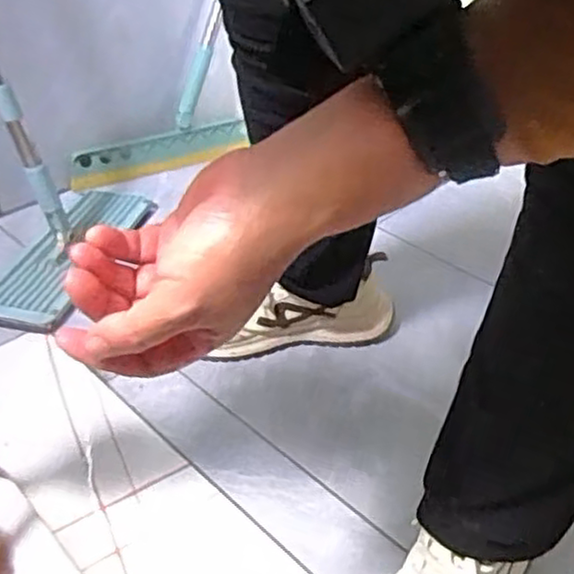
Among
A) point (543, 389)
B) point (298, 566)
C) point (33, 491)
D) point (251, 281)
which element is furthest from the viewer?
point (33, 491)

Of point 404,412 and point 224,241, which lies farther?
point 404,412

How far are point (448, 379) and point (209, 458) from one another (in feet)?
0.931

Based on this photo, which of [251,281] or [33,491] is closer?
[251,281]

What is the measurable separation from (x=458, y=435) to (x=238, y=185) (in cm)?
29.3

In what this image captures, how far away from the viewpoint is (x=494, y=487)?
482 millimetres

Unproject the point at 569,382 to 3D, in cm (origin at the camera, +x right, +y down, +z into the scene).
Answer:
(18.4, 6.3, 44.9)

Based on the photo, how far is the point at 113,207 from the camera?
110.2 cm

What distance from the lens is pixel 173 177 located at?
3.871 ft

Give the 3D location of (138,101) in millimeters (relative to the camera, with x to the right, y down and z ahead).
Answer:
(-225, -282, 1142)

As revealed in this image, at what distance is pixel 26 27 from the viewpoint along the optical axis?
1.004 meters

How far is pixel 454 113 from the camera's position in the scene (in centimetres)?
28.3

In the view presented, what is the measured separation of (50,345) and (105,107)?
41.5 cm

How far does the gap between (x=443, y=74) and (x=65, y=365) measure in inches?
25.96

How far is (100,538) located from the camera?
658 millimetres

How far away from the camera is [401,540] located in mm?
637

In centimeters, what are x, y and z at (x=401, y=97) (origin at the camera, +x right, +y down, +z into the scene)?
(4.6, -7.4, 28.6)

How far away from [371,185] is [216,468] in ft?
1.600

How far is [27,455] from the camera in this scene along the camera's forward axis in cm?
74.8

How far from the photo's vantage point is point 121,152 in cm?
116.8

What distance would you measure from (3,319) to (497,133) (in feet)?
2.481

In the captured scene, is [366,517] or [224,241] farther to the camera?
[366,517]

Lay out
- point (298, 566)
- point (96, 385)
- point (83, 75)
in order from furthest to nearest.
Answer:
point (83, 75)
point (96, 385)
point (298, 566)
